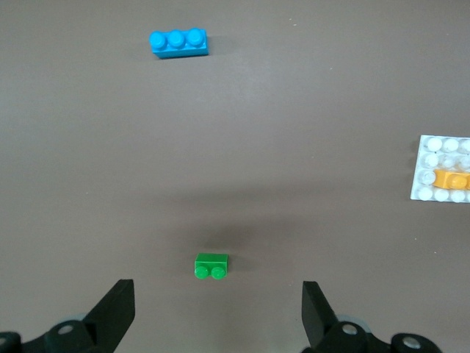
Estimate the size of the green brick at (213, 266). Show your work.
Physical size ≈ 6.4 cm
Opposite edges: (194, 265), (227, 267)
Apparent size = sqrt((227 - 194)^2 + (267 - 265)^2) = 33 px
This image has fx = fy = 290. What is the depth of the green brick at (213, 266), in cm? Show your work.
Depth = focal length * physical size / apparent size = 290 * 6.4 / 33 = 56.2 cm
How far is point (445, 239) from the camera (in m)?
0.580
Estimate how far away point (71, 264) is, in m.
0.596
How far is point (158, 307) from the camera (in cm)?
61.2
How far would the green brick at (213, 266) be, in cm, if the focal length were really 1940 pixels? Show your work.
Depth = focal length * physical size / apparent size = 1940 * 6.4 / 33 = 376.2 cm
